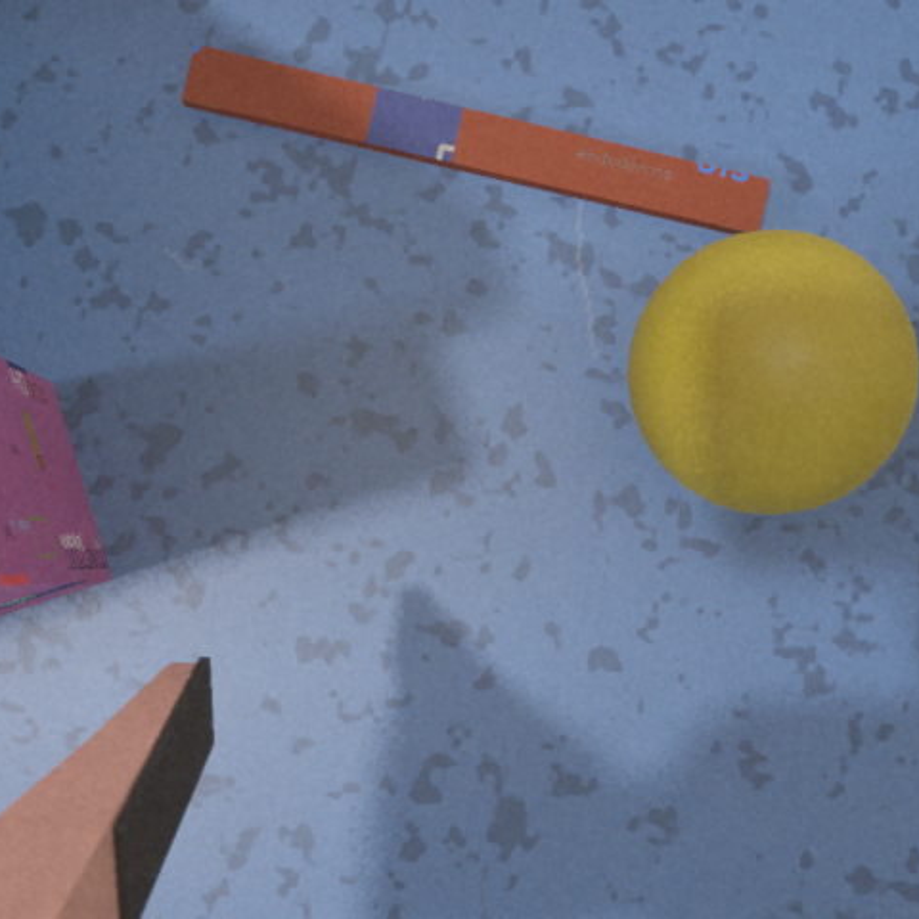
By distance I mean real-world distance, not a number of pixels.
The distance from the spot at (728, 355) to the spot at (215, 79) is 9.1 cm.
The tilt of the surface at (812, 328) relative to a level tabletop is 9°.
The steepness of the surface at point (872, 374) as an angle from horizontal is 24°.
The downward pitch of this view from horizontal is 85°.
